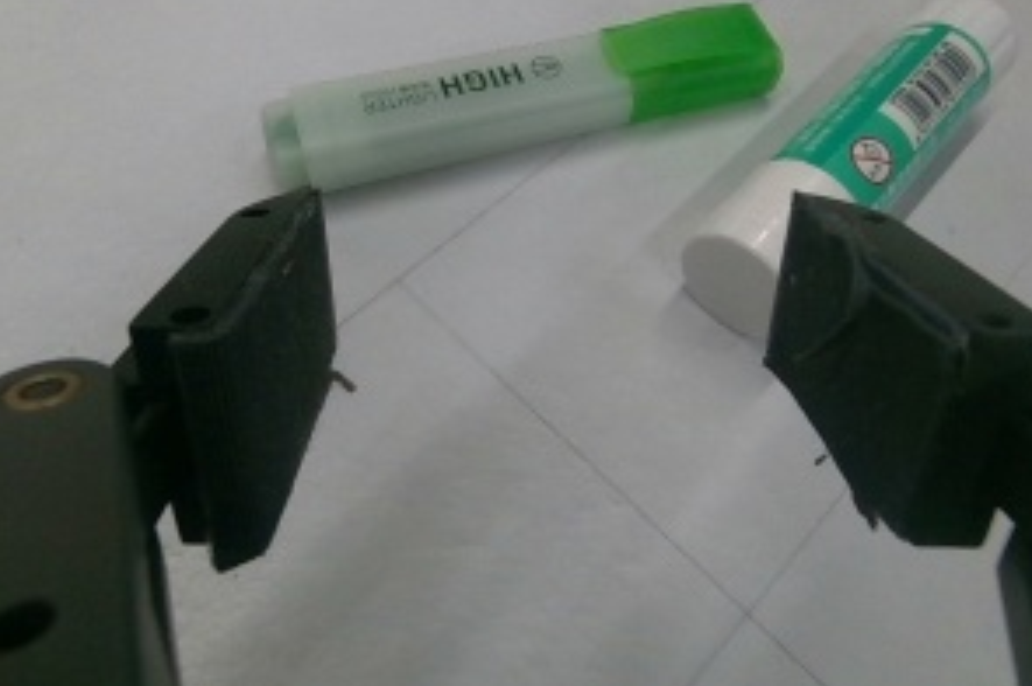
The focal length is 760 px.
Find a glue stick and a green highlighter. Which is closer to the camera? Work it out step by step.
Glue stick: at (858, 145), depth ≈ 14.9 cm
Green highlighter: at (516, 92), depth ≈ 16.9 cm
Depths: 14.9 < 16.9
Answer: glue stick
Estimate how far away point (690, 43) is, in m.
0.176
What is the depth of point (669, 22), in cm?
17.9
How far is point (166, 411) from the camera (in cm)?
7.9
